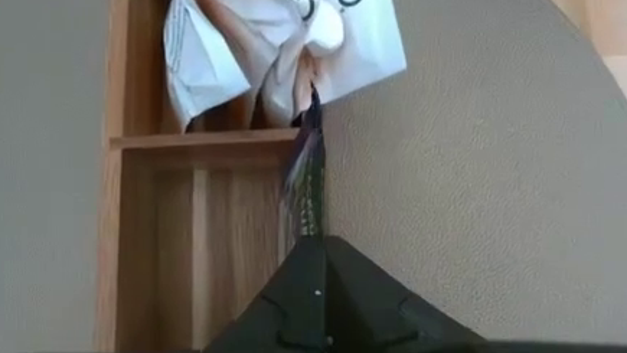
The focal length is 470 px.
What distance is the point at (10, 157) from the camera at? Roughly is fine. Approximately 8 inches
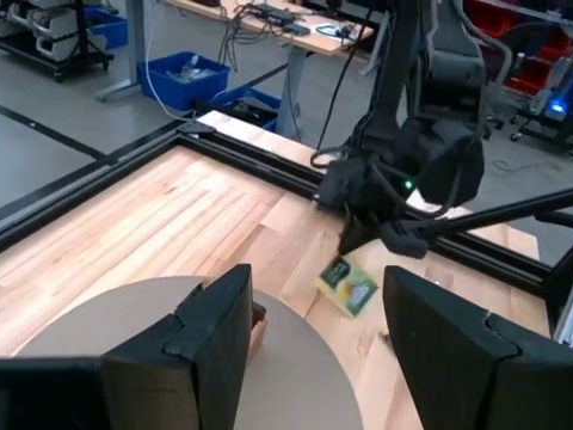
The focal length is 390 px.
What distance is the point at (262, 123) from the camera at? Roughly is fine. Approximately 99 inches
